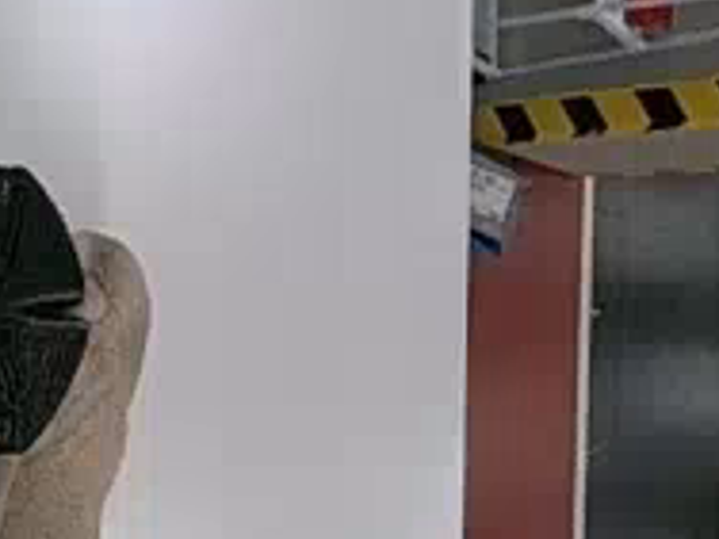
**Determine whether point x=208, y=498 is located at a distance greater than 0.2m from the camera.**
Yes

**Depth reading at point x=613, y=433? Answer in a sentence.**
From where the picture was taken, point x=613, y=433 is about 3.360m away.

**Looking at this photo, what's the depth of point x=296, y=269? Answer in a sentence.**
Relative to the camera, point x=296, y=269 sits at a depth of 0.430m.

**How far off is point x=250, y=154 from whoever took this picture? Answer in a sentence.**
The picture puts point x=250, y=154 at a depth of 0.404m.

